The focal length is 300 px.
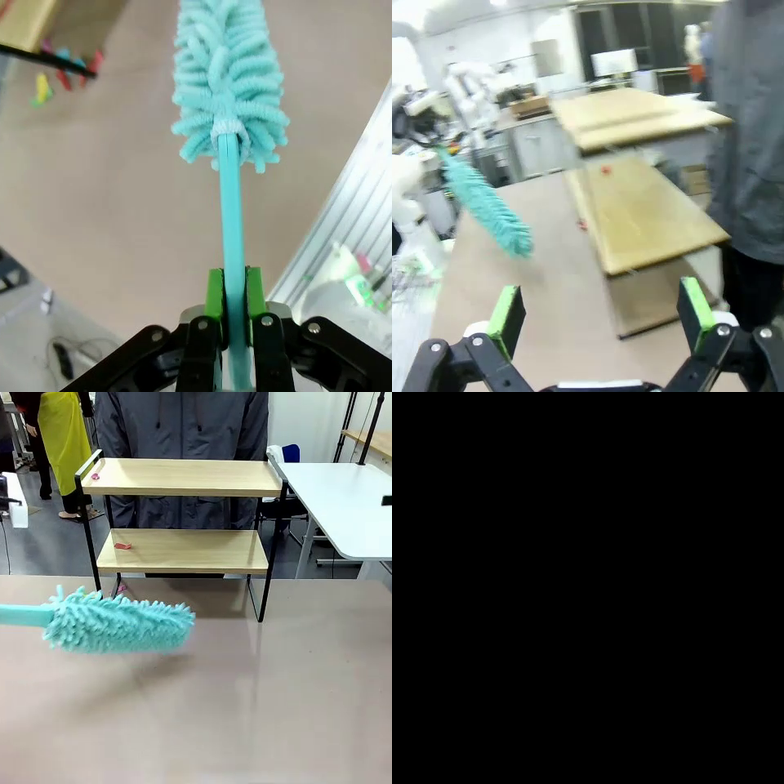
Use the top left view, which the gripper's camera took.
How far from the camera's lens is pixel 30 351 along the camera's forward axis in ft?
6.21

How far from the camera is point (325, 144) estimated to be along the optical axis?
373 mm

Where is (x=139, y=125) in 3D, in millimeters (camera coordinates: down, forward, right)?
(-105, 428, -85)

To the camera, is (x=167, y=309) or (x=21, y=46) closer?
(x=21, y=46)

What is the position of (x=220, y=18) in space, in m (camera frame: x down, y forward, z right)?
(-0.098, 0.143, 0.012)

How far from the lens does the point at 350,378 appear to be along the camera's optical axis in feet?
0.24

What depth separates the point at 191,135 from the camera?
0.490ft

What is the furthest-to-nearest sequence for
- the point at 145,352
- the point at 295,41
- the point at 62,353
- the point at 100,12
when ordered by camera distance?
the point at 62,353 → the point at 100,12 → the point at 295,41 → the point at 145,352

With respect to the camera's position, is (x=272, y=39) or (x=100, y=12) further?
(x=100, y=12)

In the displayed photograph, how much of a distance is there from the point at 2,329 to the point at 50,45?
2470mm

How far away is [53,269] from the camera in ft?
1.70

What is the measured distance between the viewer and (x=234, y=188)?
0.13 m

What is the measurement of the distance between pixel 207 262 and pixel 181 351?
1.144 feet

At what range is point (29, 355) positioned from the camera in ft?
6.26

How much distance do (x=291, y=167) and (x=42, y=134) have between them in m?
0.42

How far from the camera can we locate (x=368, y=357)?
0.07m

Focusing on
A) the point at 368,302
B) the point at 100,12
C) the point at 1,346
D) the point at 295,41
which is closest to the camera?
the point at 295,41

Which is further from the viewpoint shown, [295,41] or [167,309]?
[167,309]

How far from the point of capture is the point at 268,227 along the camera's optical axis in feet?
1.35

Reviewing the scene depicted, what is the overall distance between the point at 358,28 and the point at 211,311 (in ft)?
1.38

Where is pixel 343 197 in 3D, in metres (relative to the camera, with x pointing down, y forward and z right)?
(0.003, 0.511, 0.276)

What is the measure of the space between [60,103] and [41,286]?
64.12 inches

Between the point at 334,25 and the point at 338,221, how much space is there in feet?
1.15
